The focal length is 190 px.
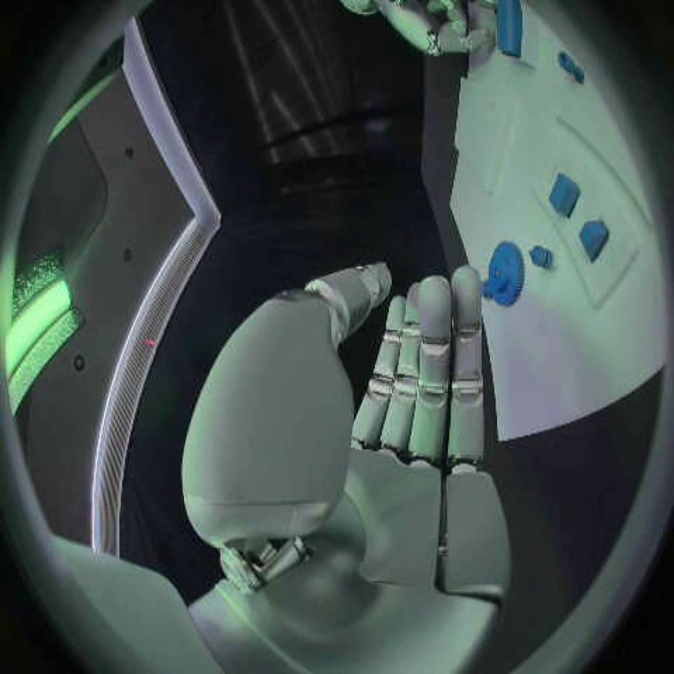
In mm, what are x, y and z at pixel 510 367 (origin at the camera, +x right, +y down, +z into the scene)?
(185, 25, 155)

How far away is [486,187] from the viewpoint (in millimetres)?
169

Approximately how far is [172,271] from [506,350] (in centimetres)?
163.6

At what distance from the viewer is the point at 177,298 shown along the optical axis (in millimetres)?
1035

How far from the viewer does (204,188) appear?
46.04 inches

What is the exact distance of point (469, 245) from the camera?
25.2cm

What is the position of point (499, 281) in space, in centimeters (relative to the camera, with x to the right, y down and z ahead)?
(16.8, -4.7, 15.5)

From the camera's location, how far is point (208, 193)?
120.3 centimetres

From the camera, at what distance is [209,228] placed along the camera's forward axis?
124.0 centimetres

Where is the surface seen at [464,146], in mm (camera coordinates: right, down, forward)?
(196, -240, 201)

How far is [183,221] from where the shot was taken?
105.8cm

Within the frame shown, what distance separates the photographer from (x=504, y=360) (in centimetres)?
16.6

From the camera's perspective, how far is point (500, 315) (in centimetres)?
17.6
